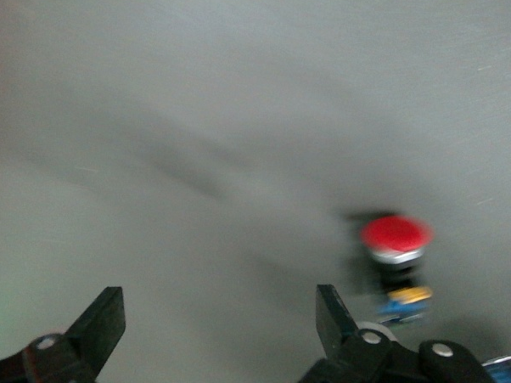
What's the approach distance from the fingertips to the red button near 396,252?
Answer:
Roughly 5.3 cm
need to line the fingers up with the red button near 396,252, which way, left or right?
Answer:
Right
